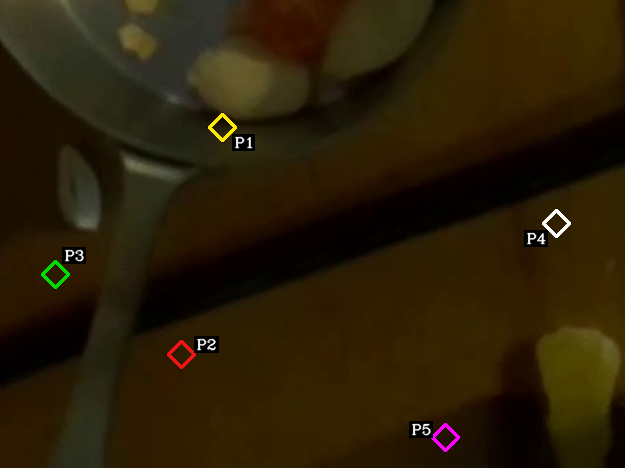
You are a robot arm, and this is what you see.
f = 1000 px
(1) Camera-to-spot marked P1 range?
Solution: 5.6 in
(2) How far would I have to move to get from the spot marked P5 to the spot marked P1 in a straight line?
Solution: 2.5 in
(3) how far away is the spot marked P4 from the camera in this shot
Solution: 6.0 in
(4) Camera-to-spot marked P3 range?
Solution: 6.3 in
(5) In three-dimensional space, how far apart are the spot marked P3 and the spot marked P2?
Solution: 0.9 in
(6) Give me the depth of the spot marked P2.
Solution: 6.4 in
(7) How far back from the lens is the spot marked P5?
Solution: 6.5 in
